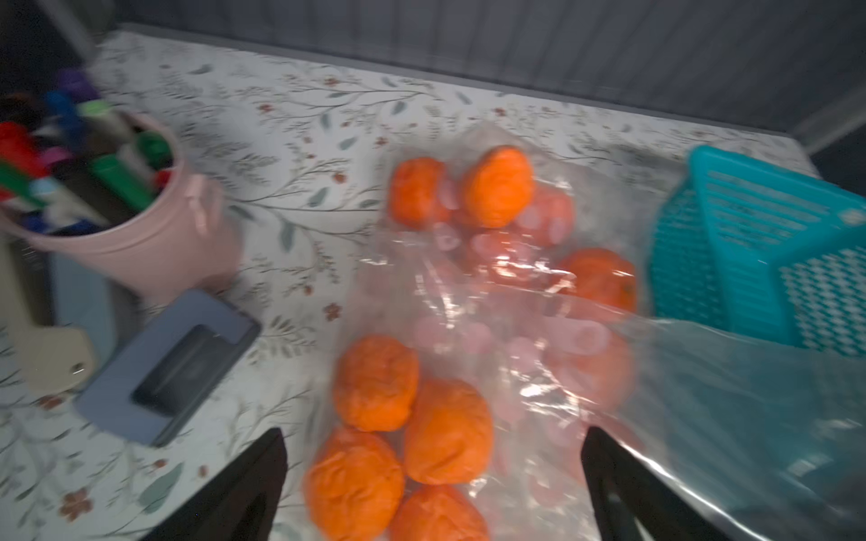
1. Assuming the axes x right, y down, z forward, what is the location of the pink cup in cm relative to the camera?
(-18.3, -1.3, 21.3)
